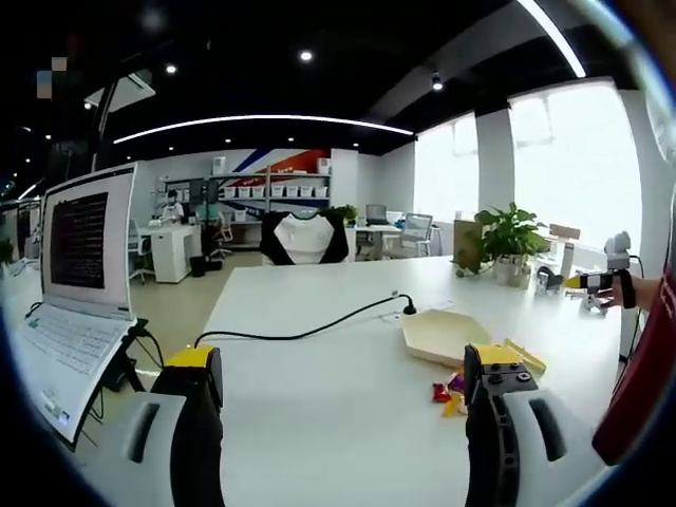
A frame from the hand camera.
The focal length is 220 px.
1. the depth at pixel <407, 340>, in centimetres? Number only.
40
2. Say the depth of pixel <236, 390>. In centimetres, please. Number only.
27
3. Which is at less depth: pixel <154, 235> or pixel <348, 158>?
pixel <154, 235>
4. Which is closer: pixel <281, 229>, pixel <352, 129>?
pixel <281, 229>
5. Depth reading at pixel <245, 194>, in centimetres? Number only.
443
